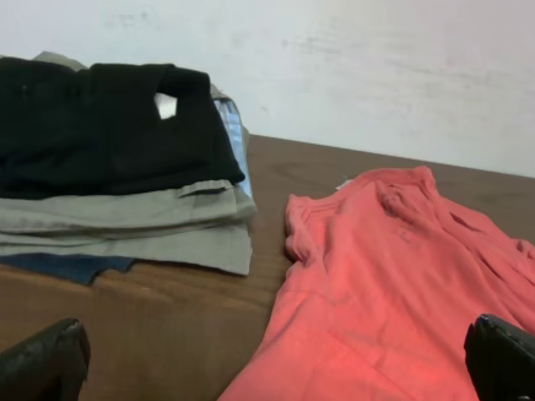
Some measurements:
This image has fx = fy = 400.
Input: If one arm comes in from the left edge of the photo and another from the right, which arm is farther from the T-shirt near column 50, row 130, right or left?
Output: right
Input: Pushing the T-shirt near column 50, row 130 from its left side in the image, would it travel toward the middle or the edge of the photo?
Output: the middle
